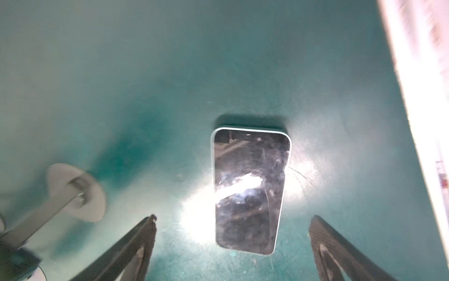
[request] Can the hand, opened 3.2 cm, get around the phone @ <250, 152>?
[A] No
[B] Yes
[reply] A
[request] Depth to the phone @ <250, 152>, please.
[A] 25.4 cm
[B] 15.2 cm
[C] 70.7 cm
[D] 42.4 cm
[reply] B
